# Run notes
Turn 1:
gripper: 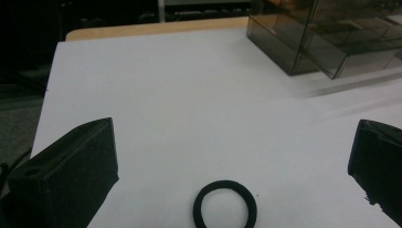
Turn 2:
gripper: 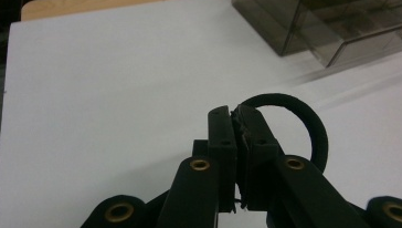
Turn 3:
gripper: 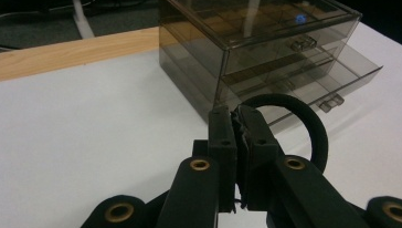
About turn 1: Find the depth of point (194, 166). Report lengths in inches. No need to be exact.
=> about 8 inches
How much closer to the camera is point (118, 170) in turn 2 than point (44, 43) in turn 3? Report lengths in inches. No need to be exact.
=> 48 inches
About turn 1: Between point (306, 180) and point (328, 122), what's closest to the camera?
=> point (306, 180)
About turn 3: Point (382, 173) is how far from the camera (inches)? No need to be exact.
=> about 11 inches
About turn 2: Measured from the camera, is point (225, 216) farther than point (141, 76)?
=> no
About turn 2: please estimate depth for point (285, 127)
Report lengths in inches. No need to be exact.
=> about 9 inches
